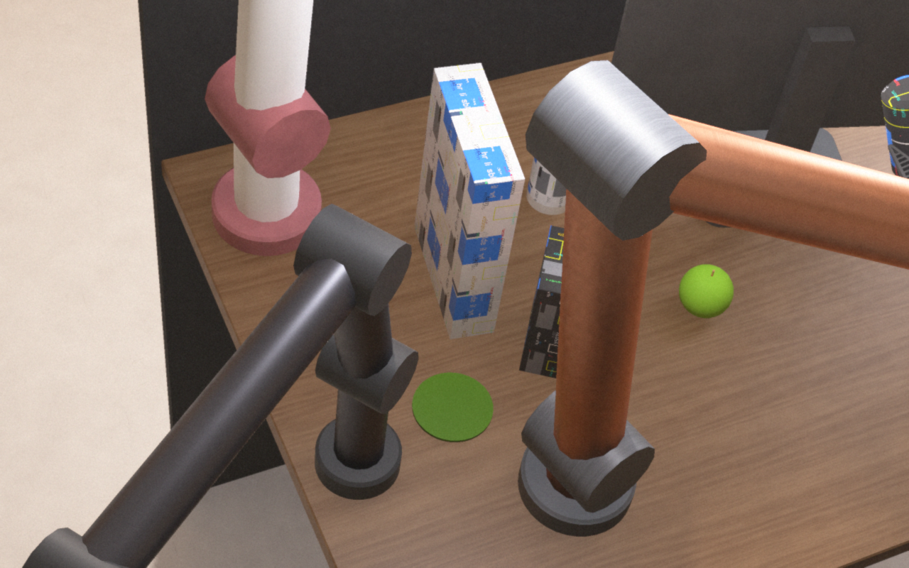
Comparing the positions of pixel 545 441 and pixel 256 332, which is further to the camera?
pixel 545 441

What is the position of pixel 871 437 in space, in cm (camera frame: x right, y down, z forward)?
(49.8, 18.4, 188.5)

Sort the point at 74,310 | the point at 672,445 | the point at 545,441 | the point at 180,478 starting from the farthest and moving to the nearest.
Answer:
the point at 74,310 → the point at 672,445 → the point at 545,441 → the point at 180,478

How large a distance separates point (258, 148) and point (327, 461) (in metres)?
0.364

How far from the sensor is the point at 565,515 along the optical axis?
68.37 inches

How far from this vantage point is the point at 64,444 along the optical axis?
2750mm

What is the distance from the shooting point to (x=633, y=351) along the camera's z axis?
1517 millimetres

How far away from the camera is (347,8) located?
1.971 metres

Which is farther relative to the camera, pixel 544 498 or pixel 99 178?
pixel 99 178

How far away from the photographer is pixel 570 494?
171.5 cm

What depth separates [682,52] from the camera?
75.28 inches

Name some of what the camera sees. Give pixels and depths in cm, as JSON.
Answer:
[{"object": "box", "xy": [467, 199], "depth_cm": 173.3}, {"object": "monitor", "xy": [767, 64], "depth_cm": 194.9}]

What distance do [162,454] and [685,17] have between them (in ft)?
2.910

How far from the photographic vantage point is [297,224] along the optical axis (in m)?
1.954

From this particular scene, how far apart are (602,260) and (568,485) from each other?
1.387 feet

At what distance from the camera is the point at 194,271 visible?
224.7cm

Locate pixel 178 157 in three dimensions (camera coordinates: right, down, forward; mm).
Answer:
(-358, -165, 2049)

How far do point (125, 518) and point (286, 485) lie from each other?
148.0 centimetres
